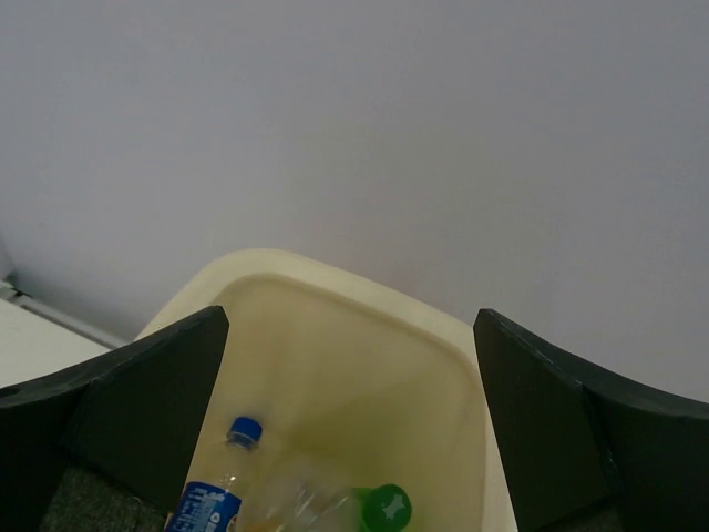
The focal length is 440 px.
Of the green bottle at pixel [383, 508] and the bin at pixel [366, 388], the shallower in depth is the green bottle.
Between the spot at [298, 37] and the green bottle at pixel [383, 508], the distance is 30 cm.
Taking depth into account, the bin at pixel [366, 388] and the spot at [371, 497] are 8 cm apart.
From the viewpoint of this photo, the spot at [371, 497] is 29 cm away.
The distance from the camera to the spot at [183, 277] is 43 cm.
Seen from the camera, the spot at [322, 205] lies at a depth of 33 cm.
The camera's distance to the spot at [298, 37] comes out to 25 cm.
